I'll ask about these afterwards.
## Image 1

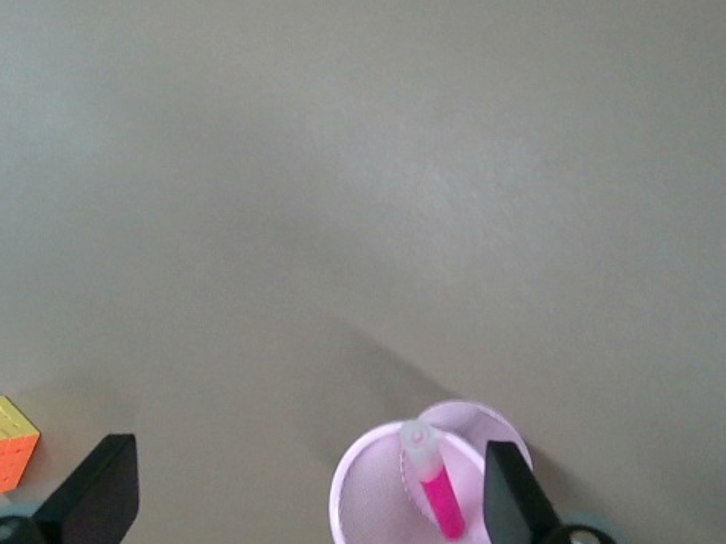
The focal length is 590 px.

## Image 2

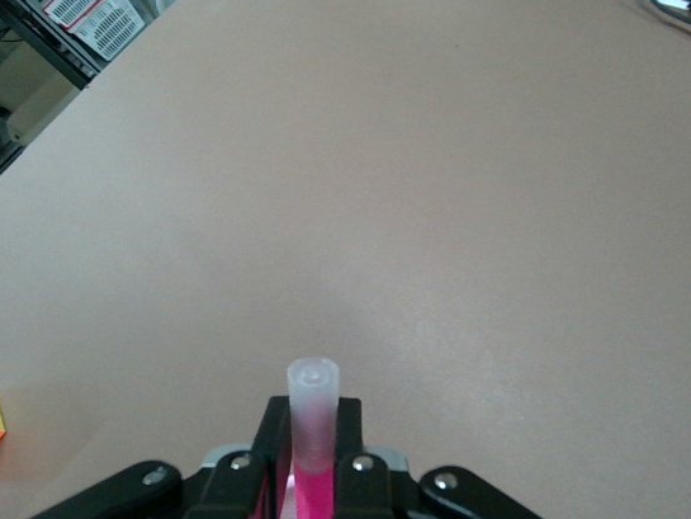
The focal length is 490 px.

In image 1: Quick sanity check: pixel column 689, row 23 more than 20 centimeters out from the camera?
yes
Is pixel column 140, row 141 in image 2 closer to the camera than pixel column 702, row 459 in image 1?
no
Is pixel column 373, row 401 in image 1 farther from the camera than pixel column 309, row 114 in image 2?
no
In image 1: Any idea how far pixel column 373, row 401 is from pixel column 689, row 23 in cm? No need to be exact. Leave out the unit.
29
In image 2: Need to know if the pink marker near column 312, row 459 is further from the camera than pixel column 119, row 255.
no
